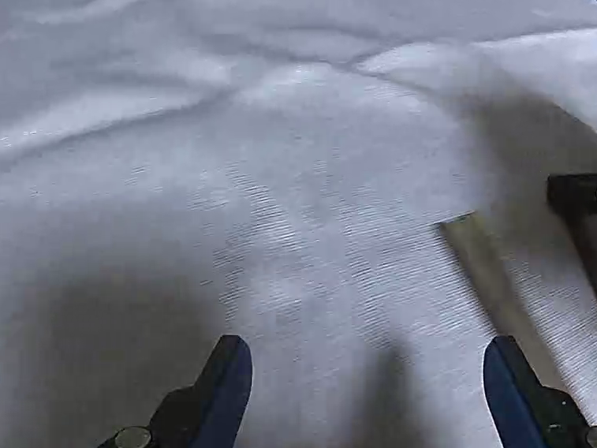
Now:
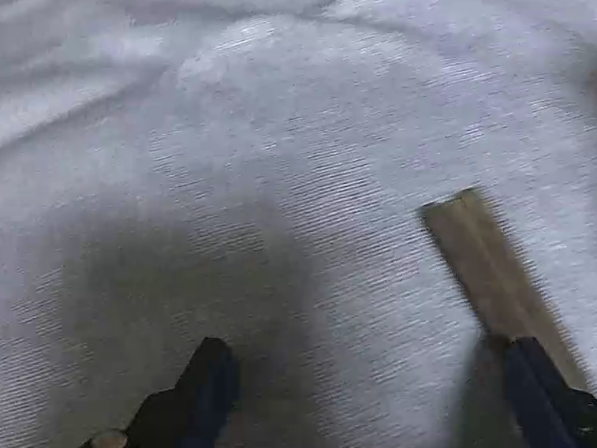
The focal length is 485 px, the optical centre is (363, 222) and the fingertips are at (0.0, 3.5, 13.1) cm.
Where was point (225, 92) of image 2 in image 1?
[280, 120]
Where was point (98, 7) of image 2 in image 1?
[167, 28]
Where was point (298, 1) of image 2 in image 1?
[341, 53]
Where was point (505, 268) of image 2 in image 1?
[496, 275]
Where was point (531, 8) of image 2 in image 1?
[524, 78]
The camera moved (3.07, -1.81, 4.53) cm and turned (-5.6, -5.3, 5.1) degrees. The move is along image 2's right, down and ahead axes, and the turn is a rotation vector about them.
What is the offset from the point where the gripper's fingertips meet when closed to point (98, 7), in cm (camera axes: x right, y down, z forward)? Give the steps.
In image 1: (167, 28)
Lens distortion: too large to triangulate
Estimated depth ≈ 20.0 cm
Right of the camera ≈ -13.3 cm
Down from the camera ≈ -10.8 cm
Offset = (right, down, depth) - fingertips = (-13.3, -10.8, 20.0) - (0.0, 3.5, 13.1) = (-13.3, -14.3, 6.9) cm
Between the fingers? no
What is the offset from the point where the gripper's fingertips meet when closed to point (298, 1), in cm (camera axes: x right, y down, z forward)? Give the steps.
In image 1: (341, 53)
Lens distortion: noticeable, but triangulation still works here
With the camera's turn undone = (341, 53) rotated by (5.6, 5.3, -5.1) degrees = (368, -1)
Parallax in x = 368 - 298 = 70 px
Pixels from centre = 368 - 363 = 5 px
Depth = (focal length * move right - pixels from centre * move ahead) / parallax = (485 * 3.07 - 5 * 4.53) / 70 = (1488.95 - 22.65) / 70 = 1466.3 / 70 = 20.9 cm
Right of the camera ≈ -3.0 cm
Down from the camera ≈ -10.4 cm
Offset = (right, down, depth) - fingertips = (-3.0, -10.4, 20.9) - (0.0, 3.5, 13.1) = (-3.0, -13.9, 7.8) cm
Between the fingers? no
